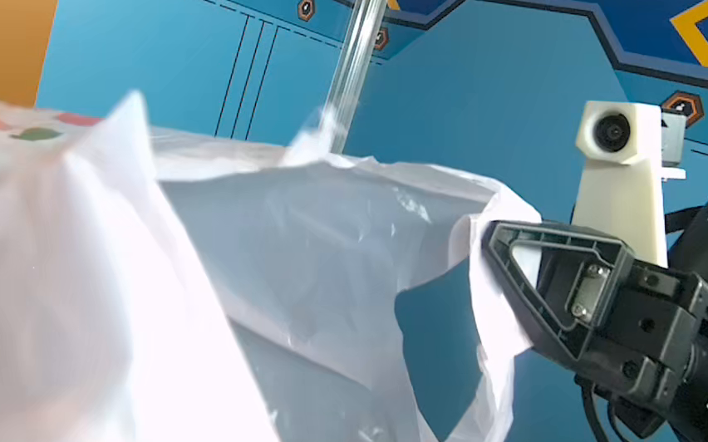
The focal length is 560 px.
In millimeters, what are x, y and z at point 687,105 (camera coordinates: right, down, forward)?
(418, -148, 803)

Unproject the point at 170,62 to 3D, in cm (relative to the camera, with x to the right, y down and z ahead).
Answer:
(-28.7, -23.0, 81.0)

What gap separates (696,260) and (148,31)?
2.257 feet

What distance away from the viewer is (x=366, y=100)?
110.0 centimetres

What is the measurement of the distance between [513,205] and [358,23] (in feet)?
2.785

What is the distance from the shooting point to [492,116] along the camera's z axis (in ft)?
3.127

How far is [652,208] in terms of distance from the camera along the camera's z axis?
333mm

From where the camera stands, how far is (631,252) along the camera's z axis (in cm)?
31.8

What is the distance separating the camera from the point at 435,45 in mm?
1009

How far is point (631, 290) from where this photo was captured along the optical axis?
0.318 meters

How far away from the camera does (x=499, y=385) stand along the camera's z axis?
0.313m

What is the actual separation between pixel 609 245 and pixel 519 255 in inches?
1.89

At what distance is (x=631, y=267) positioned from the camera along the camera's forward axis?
31.9cm

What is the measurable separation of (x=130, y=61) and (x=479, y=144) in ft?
1.886

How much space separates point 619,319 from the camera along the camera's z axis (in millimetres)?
320

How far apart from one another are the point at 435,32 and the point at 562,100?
248 millimetres

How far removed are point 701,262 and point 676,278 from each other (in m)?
0.081

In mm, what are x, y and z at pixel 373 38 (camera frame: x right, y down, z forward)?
(32, -336, 1083)
